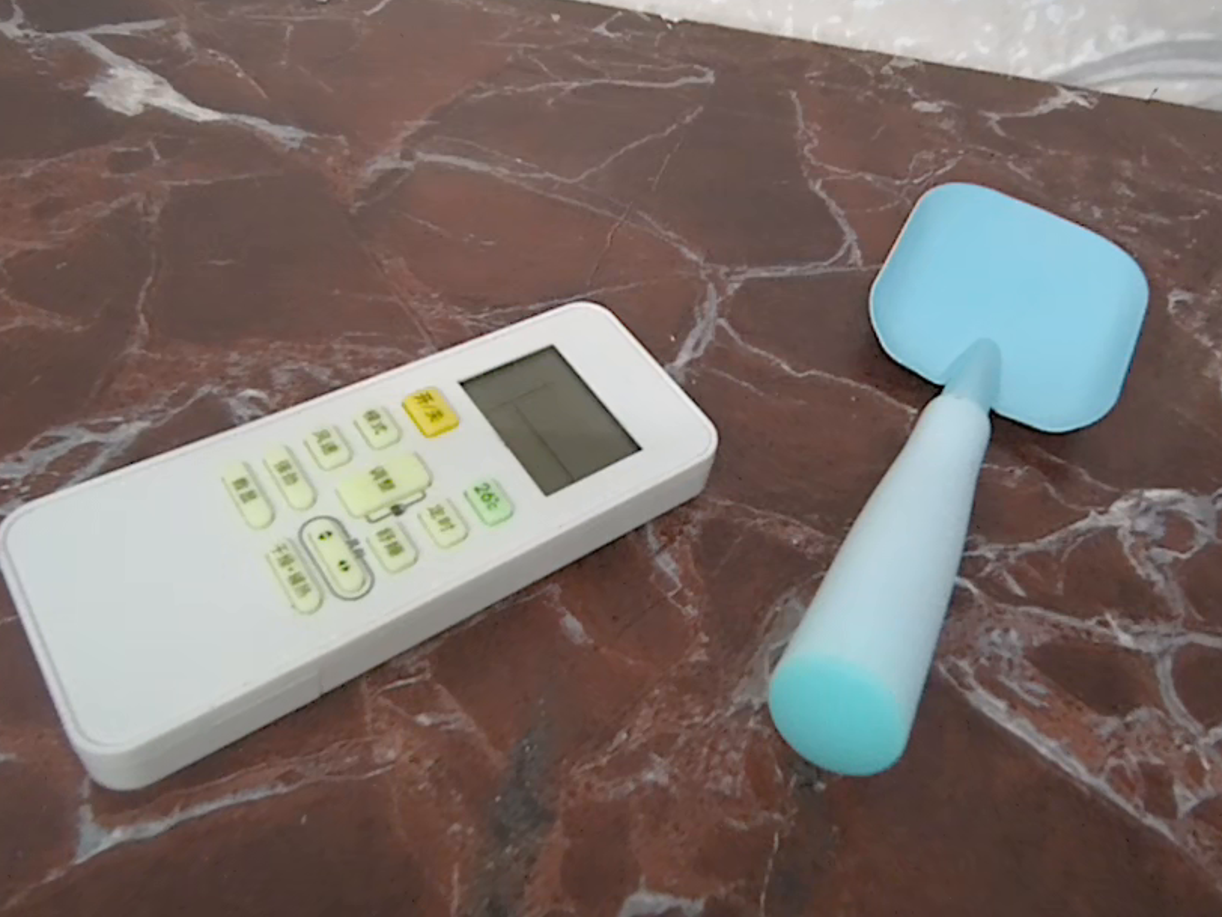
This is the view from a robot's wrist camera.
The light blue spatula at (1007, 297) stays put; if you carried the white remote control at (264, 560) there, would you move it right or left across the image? Right.
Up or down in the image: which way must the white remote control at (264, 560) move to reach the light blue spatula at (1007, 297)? Up.
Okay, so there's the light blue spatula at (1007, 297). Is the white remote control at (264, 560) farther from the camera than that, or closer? Closer.
